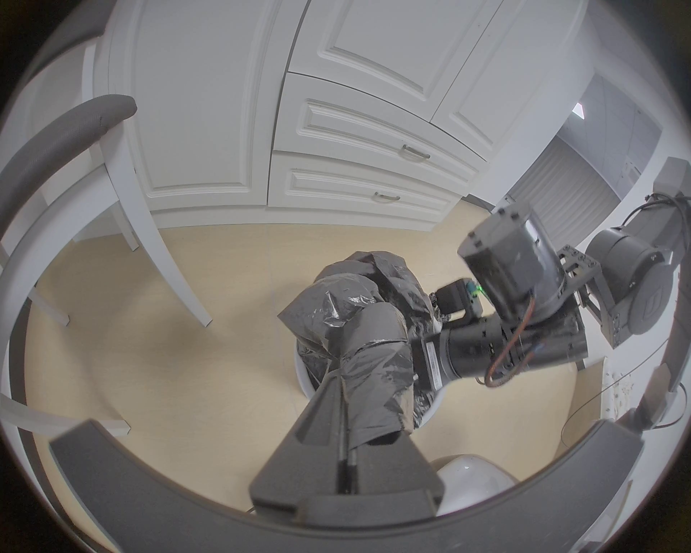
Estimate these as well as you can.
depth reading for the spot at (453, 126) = 421 millimetres
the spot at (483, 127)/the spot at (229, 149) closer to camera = the spot at (229, 149)
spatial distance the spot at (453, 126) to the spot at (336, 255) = 567 millimetres
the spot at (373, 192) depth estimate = 597 millimetres
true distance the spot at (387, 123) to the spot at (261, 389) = 695 millimetres
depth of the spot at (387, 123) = 386 millimetres
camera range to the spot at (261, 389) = 344 millimetres
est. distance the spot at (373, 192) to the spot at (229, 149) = 448 millimetres
